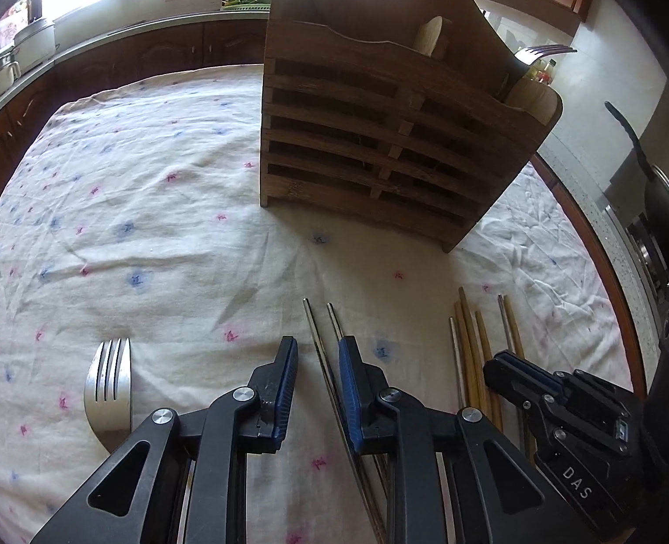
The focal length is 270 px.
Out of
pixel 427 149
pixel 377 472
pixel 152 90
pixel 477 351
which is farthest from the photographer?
pixel 152 90

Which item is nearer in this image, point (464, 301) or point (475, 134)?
point (475, 134)

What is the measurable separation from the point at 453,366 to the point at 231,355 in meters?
0.121

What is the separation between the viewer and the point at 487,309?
16.9cm

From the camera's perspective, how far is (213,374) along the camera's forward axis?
0.355ft

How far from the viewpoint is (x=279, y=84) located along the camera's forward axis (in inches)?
3.95

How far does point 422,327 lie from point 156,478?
14.4cm

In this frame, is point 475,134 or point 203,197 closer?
point 475,134

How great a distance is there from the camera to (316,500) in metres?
0.089

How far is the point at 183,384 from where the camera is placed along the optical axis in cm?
10.2

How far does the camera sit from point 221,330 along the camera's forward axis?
0.393 feet

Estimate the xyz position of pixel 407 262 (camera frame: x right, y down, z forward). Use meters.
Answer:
(0.047, -0.006, 0.171)

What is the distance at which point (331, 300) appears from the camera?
143 millimetres

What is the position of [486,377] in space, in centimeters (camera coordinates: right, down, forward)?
(9.4, 6.3, 13.8)

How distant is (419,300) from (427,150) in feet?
0.285

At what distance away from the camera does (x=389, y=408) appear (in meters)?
0.074

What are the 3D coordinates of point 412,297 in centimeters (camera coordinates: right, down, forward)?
(4.7, 1.5, 15.8)

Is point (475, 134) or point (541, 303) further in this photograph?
point (541, 303)

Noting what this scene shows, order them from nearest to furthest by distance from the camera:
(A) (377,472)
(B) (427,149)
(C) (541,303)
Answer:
1. (A) (377,472)
2. (B) (427,149)
3. (C) (541,303)

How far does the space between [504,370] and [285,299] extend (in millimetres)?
133

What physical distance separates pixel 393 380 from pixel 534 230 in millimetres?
257

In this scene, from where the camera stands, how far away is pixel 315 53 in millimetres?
87

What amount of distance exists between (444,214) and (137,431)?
0.187 metres
